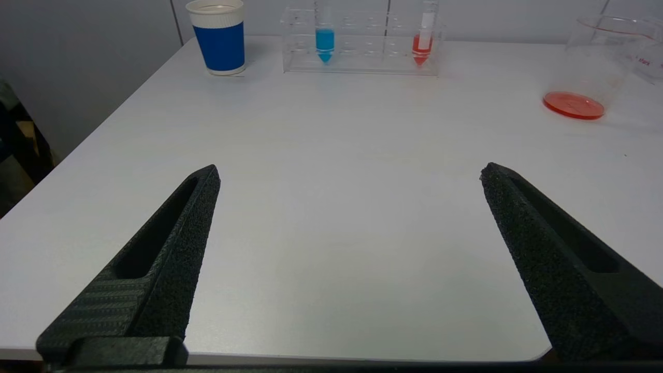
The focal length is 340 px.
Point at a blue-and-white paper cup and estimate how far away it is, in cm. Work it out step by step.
Pixel: (221, 39)
Edge pixels: (197, 38), (243, 37)
Size in the image = √((243 − 197)² + (38 − 37)²) = 46 px
Physical size ≈ 6.4 cm
Depth = focal length × physical size / size in the image = 340 × 6.4 / 46 = 47.3 cm
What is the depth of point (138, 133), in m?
0.388
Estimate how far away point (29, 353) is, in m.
0.209
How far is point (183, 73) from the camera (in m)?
0.516
